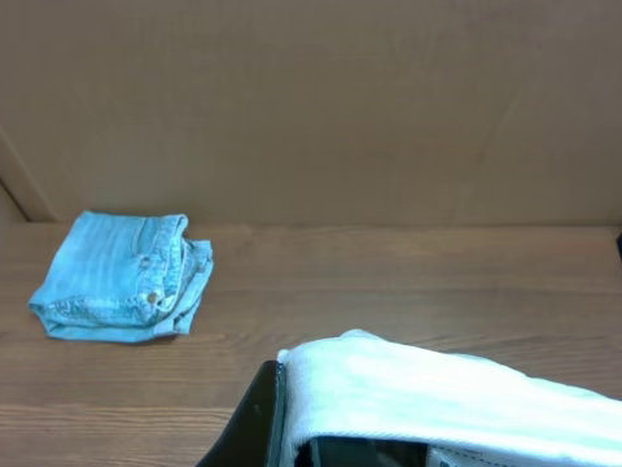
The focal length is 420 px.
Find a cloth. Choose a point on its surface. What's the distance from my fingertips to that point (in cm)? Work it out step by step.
Where the fingertips would meet: at (290, 383), depth ≈ 9.5 cm
Cloth: at (118, 293), depth ≈ 70.2 cm
Forward = object depth - fingertip depth = 70.2 - 9.5 = 60.7 cm
Right of the fingertips ≈ -29.4 cm
Down from the fingertips ≈ 6.5 cm
Total distance = √(forward² + right² + down²) = √(60.7² + (-29.4)² + 6.5²) = 67.8 cm
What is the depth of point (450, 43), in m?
0.57
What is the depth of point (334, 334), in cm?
70.1
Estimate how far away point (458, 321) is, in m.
0.72
